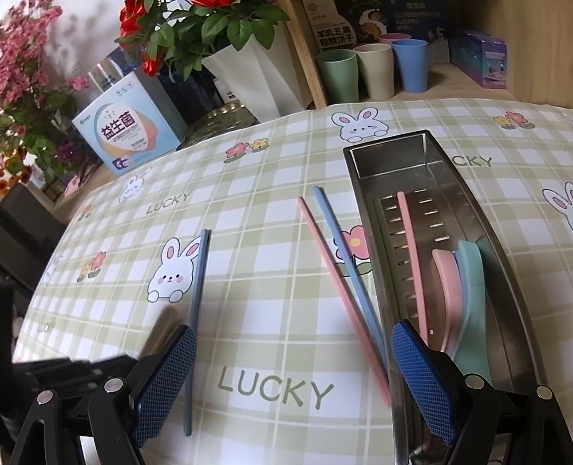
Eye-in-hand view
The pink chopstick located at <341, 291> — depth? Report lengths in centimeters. 21.6
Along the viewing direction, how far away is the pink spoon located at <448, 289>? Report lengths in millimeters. 166
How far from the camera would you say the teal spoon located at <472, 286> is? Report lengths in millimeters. 151
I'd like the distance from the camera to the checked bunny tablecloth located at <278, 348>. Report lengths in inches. 7.9
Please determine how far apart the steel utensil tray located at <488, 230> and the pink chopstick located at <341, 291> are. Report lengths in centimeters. 12.6
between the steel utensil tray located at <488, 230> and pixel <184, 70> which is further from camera pixel <184, 70>
